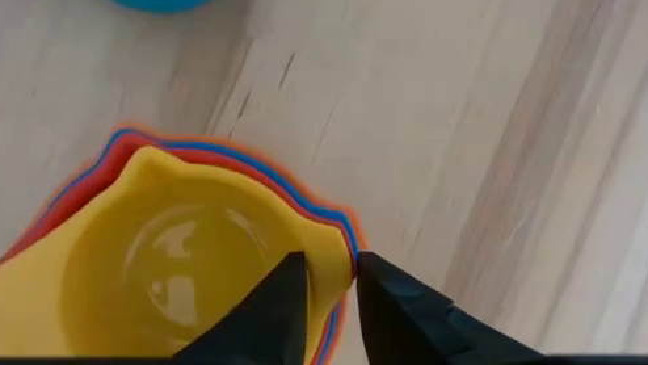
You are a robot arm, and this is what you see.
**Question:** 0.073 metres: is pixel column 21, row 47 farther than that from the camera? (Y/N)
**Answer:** Y

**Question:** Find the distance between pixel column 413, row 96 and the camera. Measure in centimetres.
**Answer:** Looks like 17.3 centimetres.

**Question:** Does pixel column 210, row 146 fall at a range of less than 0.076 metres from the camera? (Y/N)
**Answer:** N

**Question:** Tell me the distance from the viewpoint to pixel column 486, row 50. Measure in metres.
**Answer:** It's 0.178 metres away.

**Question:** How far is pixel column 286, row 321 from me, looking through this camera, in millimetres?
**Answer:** Pixel column 286, row 321 sits about 68 millimetres away.

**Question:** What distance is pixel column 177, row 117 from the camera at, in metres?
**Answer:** It's about 0.157 metres away.

